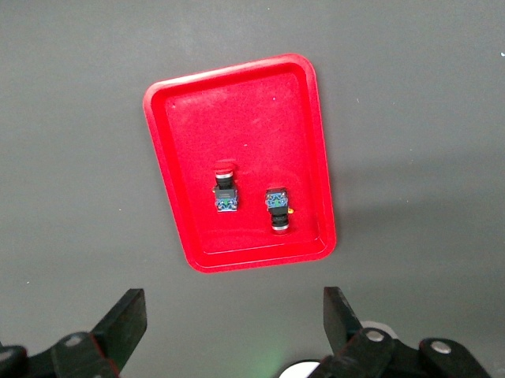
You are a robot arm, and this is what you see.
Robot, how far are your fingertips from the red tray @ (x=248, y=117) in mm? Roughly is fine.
369 millimetres.
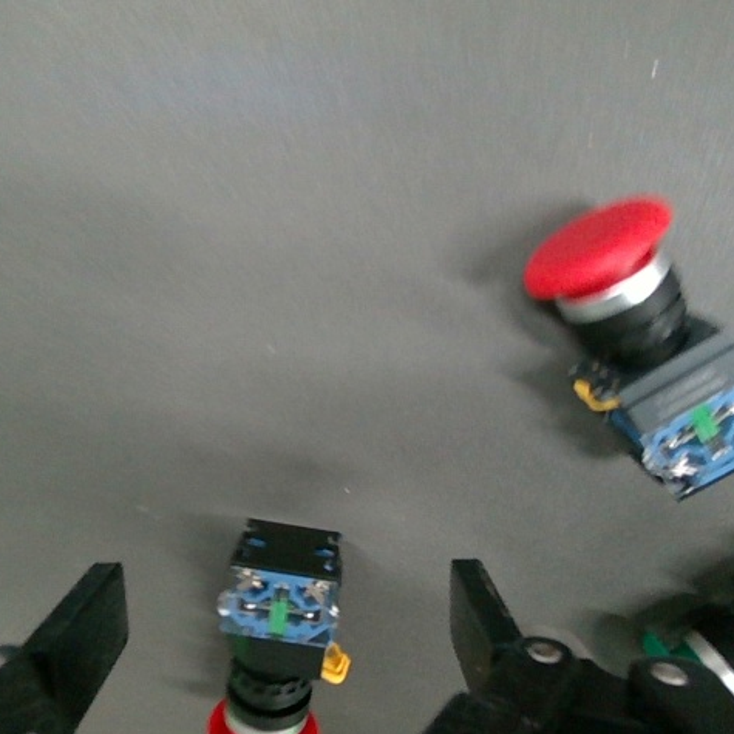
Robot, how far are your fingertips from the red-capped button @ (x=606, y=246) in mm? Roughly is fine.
123 millimetres.
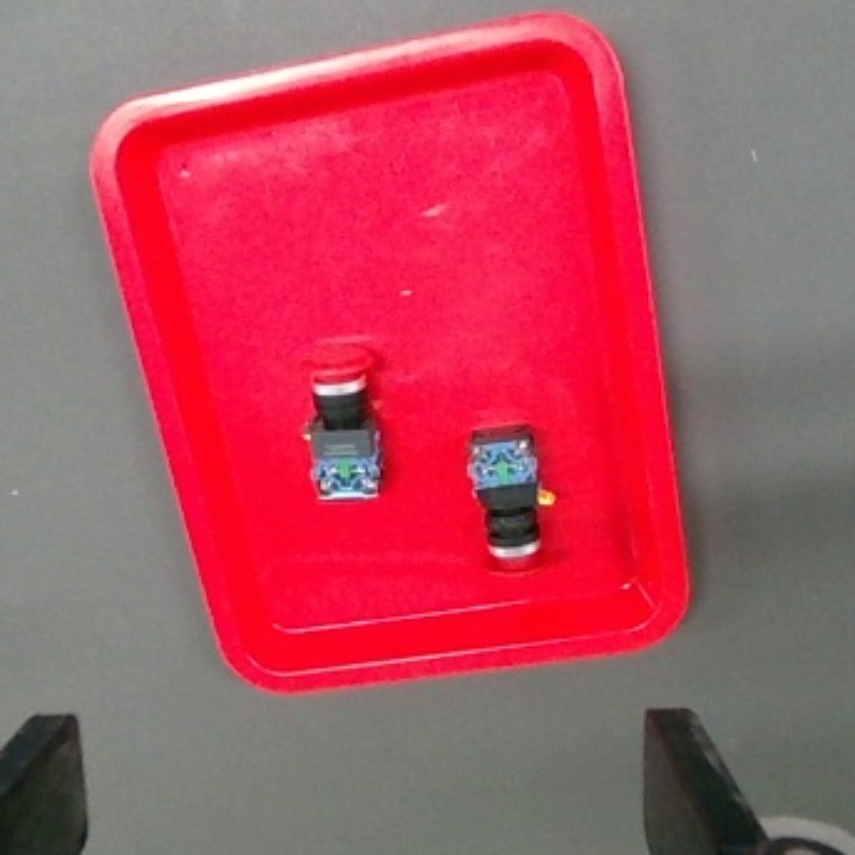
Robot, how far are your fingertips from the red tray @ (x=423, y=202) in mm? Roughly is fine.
370 millimetres.
